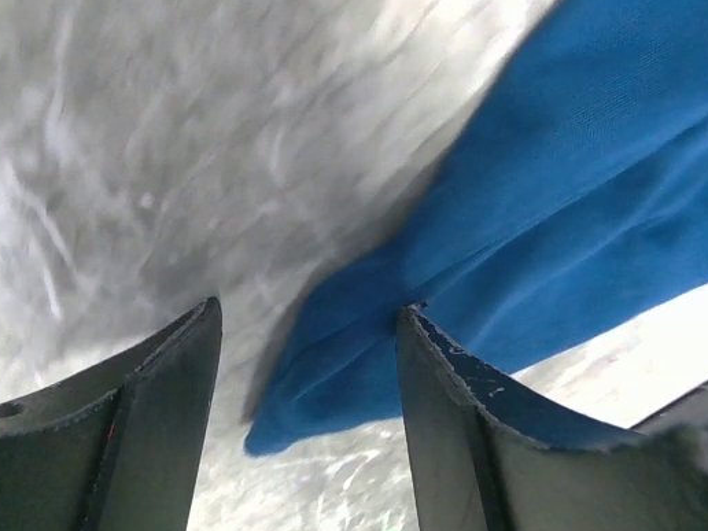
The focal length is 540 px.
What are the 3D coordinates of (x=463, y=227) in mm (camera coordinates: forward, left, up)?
(154, -31, 11)

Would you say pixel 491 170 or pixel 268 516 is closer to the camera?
pixel 491 170

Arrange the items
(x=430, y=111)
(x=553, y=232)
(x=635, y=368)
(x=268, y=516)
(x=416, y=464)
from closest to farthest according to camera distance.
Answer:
(x=416, y=464) < (x=430, y=111) < (x=553, y=232) < (x=268, y=516) < (x=635, y=368)

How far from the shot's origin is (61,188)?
115 mm

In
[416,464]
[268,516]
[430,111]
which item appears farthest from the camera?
[268,516]

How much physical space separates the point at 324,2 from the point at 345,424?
13.0cm

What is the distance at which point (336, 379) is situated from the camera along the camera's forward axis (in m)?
0.17

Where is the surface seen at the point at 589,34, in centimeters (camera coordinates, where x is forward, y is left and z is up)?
(14.2, -6.2, 6.1)

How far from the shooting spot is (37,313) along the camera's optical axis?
0.13 meters

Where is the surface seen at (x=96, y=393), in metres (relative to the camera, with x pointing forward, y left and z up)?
(0.083, 0.041, -0.020)

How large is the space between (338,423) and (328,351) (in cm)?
3.2

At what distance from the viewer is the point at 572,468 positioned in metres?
0.05

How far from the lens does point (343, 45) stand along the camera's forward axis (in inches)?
4.82

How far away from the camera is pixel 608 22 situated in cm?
14.1

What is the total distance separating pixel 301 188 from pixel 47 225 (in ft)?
0.20

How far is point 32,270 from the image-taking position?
0.12 meters

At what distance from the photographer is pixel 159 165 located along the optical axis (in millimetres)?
121

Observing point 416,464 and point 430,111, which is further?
point 430,111

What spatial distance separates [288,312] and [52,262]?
0.07 m

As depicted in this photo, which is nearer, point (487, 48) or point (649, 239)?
point (487, 48)

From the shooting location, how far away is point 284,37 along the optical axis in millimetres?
116

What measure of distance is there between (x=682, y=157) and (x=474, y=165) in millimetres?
69

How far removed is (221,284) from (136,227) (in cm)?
2.9
